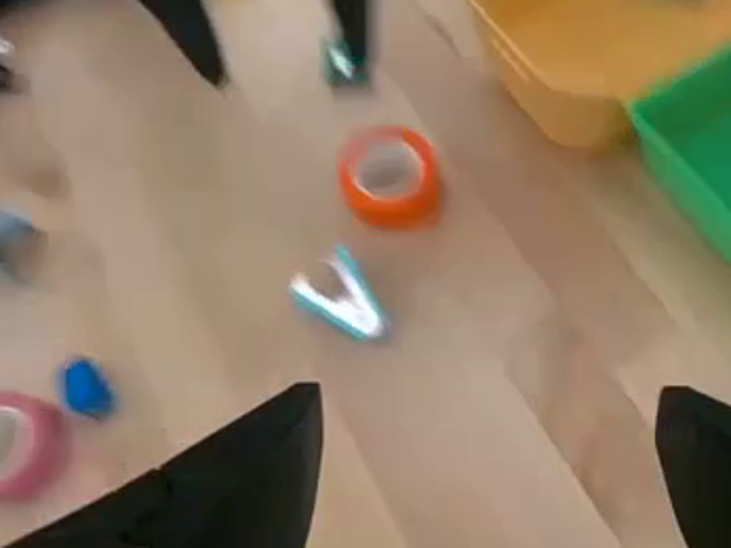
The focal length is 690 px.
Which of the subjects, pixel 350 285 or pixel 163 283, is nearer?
pixel 350 285

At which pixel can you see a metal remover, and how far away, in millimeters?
(340, 300), 423 millimeters

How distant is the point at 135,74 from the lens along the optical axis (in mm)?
554

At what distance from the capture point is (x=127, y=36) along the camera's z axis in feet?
1.890

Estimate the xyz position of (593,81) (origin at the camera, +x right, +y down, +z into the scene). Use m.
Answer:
(0.150, -0.126, 0.440)

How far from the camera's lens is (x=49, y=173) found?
1.744 feet

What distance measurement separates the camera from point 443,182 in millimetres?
439

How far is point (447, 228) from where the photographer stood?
0.424m

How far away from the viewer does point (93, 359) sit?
45.2cm

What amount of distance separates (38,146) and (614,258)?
0.431m

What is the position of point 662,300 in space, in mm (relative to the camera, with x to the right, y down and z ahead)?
(167, 15, 369)

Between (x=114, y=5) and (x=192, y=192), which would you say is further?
(x=114, y=5)

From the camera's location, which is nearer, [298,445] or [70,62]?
[298,445]

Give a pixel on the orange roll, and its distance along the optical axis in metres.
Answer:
[390,173], 0.447 metres

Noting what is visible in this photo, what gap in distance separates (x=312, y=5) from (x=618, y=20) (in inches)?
9.04

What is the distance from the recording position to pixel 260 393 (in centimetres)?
41.1

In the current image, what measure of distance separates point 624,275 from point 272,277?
0.216 m

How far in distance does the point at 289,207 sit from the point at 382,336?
115mm

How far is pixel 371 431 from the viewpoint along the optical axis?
0.383 metres
